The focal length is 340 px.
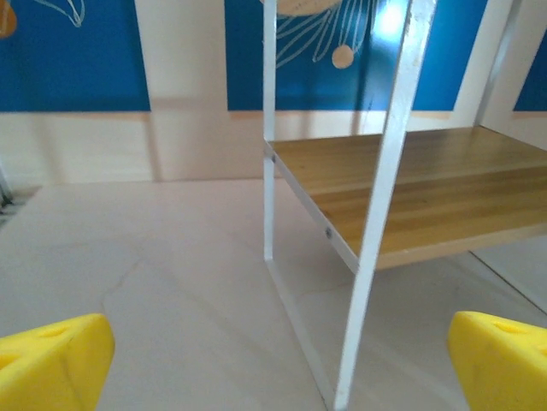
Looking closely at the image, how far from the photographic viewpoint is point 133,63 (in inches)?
19.82

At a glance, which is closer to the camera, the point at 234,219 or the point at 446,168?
the point at 446,168

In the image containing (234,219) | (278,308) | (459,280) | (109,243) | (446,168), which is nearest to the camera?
(446,168)

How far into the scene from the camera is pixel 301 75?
549 mm

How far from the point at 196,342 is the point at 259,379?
73 millimetres

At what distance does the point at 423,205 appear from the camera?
25.3 centimetres

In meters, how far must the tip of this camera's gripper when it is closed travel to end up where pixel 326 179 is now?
0.20

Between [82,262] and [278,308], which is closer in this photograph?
[278,308]

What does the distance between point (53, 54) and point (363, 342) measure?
1.837 feet

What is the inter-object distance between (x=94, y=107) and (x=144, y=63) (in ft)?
0.35

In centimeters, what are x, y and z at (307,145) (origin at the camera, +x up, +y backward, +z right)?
(6.2, -35.1, 3.5)

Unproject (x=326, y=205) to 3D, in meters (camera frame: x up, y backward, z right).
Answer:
(-0.001, -0.248, 0.038)

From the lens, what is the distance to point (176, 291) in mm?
384

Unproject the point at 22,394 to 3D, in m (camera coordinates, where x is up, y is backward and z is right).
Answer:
(-0.036, -0.063, -0.048)

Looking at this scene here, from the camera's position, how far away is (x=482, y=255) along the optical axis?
45.7 cm

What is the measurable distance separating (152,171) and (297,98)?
284 mm

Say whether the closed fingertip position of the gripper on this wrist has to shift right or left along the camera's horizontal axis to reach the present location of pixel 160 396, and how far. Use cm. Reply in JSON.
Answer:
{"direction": "left", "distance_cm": 9.8}

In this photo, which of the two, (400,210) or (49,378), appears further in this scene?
(400,210)

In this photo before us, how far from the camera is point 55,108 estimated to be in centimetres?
51.8

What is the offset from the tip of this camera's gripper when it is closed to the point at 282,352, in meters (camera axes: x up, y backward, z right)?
(-0.107, -0.229, 0.007)

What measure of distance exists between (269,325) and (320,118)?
0.38m

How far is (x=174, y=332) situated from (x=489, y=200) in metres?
0.31

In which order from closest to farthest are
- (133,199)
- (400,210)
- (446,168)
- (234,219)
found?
(400,210), (446,168), (234,219), (133,199)

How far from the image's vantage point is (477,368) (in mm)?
81

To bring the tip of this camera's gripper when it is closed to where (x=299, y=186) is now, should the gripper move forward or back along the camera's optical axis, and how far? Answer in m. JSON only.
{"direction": "forward", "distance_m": 0.183}

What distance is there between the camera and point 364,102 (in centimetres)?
58.8

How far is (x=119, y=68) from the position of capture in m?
0.50
